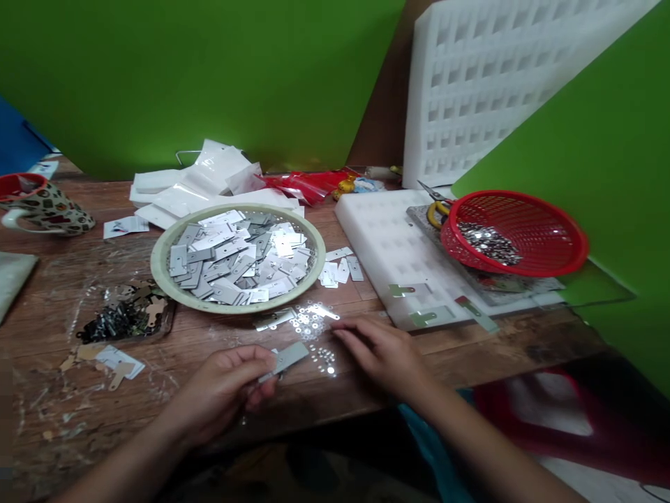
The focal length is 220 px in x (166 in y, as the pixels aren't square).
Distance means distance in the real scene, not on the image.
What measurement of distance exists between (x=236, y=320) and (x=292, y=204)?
0.30m

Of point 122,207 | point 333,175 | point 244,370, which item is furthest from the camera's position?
point 333,175

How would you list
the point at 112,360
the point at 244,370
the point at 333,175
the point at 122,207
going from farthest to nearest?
1. the point at 333,175
2. the point at 122,207
3. the point at 112,360
4. the point at 244,370

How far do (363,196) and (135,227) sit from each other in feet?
1.51

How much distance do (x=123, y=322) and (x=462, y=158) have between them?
2.286 ft

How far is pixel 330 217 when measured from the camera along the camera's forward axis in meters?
0.49

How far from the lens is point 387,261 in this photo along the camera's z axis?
374 mm

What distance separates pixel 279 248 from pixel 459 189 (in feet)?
1.32

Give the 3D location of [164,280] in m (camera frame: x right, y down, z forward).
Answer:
(-0.206, 0.047, 0.235)

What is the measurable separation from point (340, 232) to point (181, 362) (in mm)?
385

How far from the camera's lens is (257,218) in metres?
0.34

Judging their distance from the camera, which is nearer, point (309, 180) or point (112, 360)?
point (112, 360)

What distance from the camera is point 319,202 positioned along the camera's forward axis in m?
0.50

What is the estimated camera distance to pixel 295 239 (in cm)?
34.2

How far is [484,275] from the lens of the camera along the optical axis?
0.37 meters

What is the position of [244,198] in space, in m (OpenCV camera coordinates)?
(-0.179, -0.139, 0.407)

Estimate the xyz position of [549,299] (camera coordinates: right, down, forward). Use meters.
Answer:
(0.316, 0.095, 0.396)

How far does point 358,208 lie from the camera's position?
44.8 centimetres

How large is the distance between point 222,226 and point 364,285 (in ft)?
0.89

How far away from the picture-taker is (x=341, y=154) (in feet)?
1.79

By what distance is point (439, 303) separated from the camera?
33.6 cm

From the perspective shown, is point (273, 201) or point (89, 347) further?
point (273, 201)
